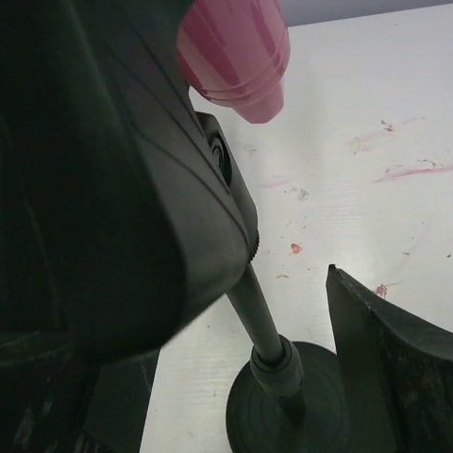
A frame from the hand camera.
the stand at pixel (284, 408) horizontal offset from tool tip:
Right: 2 centimetres
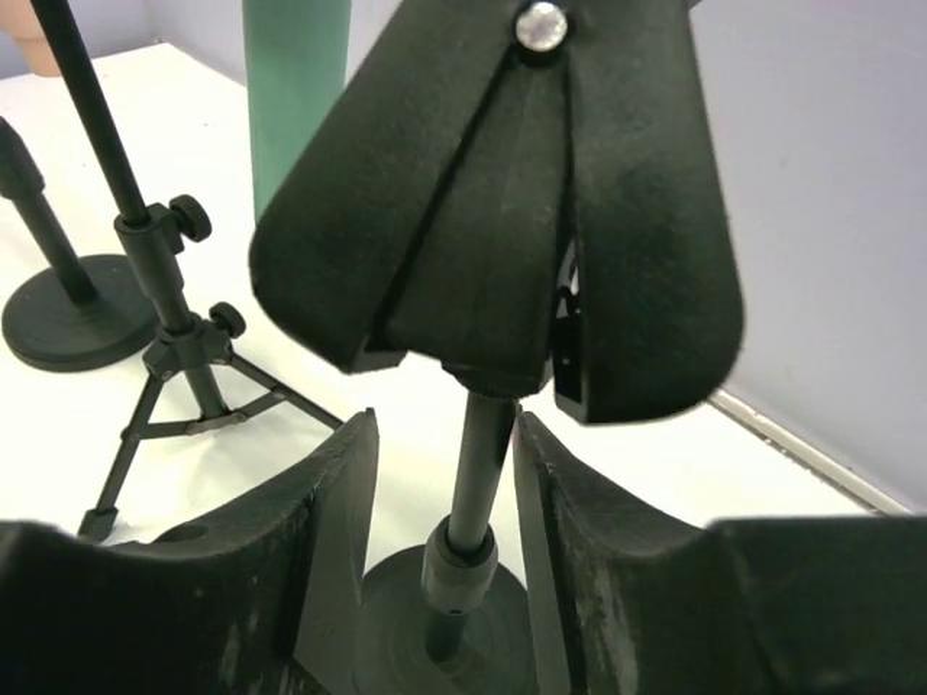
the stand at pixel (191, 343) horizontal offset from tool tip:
Left: 13 centimetres
